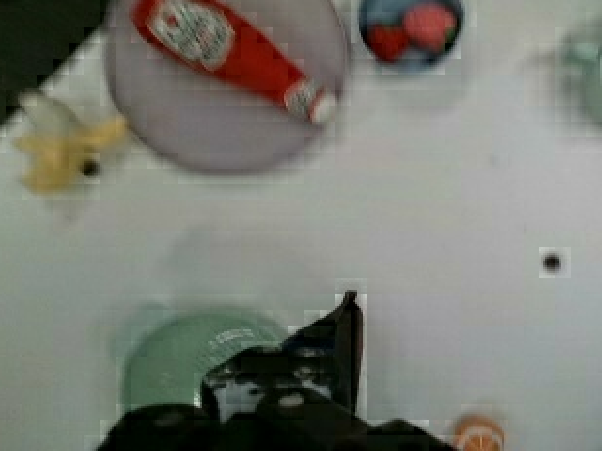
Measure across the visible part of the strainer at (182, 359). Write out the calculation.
Real span ≈ 16.7 cm
Endpoints: (122, 402), (250, 311)
Span in the image = √((250 − 122)² + (402 − 311)²) = 157 px
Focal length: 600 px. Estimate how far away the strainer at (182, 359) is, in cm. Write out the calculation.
Depth = focal length × real span ÷ span in the image = 600 × 16.7 ÷ 157 = 63.8 cm
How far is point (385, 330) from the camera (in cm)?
65.5
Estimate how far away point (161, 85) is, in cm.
64.9
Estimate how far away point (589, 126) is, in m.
0.655
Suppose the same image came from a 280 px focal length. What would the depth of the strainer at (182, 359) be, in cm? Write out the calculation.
Depth = focal length × real span ÷ span in the image = 280 × 16.7 ÷ 157 = 29.8 cm
